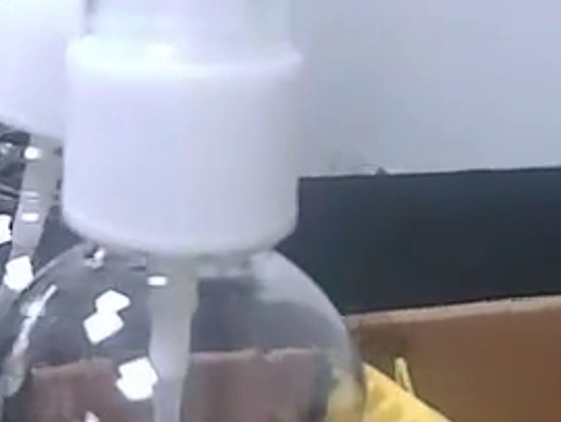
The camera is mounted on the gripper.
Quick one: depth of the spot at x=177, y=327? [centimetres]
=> 8.9 cm
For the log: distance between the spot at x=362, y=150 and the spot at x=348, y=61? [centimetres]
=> 13.9 cm
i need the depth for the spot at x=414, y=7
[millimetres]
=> 1300 mm
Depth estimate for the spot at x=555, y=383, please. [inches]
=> 9.1 in
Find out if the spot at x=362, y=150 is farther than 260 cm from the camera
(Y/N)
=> N
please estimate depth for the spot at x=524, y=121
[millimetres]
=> 1124 mm
